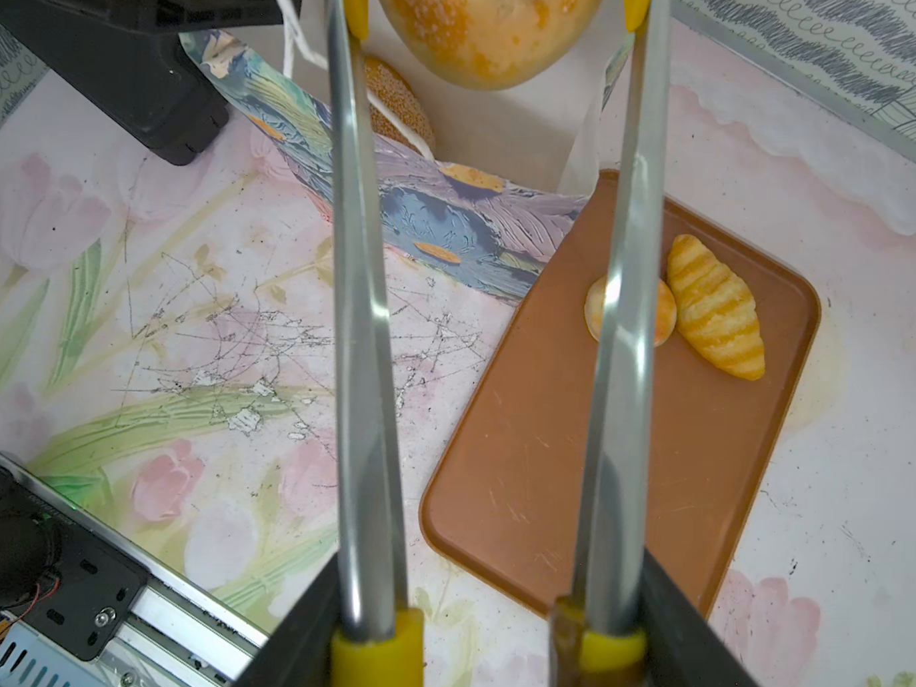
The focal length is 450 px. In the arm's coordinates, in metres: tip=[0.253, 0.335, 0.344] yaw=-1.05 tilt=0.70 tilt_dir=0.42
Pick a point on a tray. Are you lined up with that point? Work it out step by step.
Tray: at (500, 501)
Where the gripper would land if it went straight down: (456, 459)
Offset right in the image: about 0.041 m
Offset up in the image: about -0.034 m
Image right, in the arm's axes = (cos(yaw), sin(yaw)) = (cos(-1.05), sin(-1.05)) = (0.498, -0.867)
Image up, in the arm's axes = (-sin(yaw), cos(yaw)) = (0.867, 0.498)
Move = offset right * image right + offset up * image up = 0.041 * (0.498, -0.867) + (-0.034) * (0.867, 0.498) = (-0.009, -0.052) m
New position = tip + move = (0.253, 0.335) + (-0.009, -0.052) = (0.244, 0.283) m
Length of the move = sqrt((-0.009)^2 + (-0.052)^2) = 0.053 m
Lined up (within 0.02 m)? 0.053 >= 0.02, so no
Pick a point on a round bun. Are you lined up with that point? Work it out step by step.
Round bun: at (487, 10)
Where the gripper would land if it went straight down: (456, 459)
Offset right in the image: about -0.002 m
Offset up in the image: about 0.111 m
Image right, in the arm's axes = (cos(yaw), sin(yaw)) = (cos(-1.05), sin(-1.05)) = (0.498, -0.867)
Image up, in the arm's axes = (-sin(yaw), cos(yaw)) = (0.867, 0.498)
Move = offset right * image right + offset up * image up = -0.002 * (0.498, -0.867) + 0.111 * (0.867, 0.498) = (0.095, 0.057) m
New position = tip + move = (0.253, 0.335) + (0.095, 0.057) = (0.348, 0.392) m
Length of the move = sqrt(0.095^2 + 0.057^2) = 0.111 m
Lined up (within 0.02 m)? 0.111 >= 0.02, so no
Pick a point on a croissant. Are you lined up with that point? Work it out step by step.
Croissant: at (718, 324)
Where the gripper would land if it went straight down: (456, 459)
Offset right in the image: about 0.231 m
Offset up in the image: about 0.113 m
Image right, in the arm's axes = (cos(yaw), sin(yaw)) = (cos(-1.05), sin(-1.05)) = (0.498, -0.867)
Image up, in the arm's axes = (-sin(yaw), cos(yaw)) = (0.867, 0.498)
Move = offset right * image right + offset up * image up = 0.231 * (0.498, -0.867) + 0.113 * (0.867, 0.498) = (0.213, -0.144) m
New position = tip + move = (0.253, 0.335) + (0.213, -0.144) = (0.466, 0.191) m
Length of the move = sqrt(0.213^2 + (-0.144)^2) = 0.257 m
Lined up (within 0.02 m)? 0.257 >= 0.02, so no
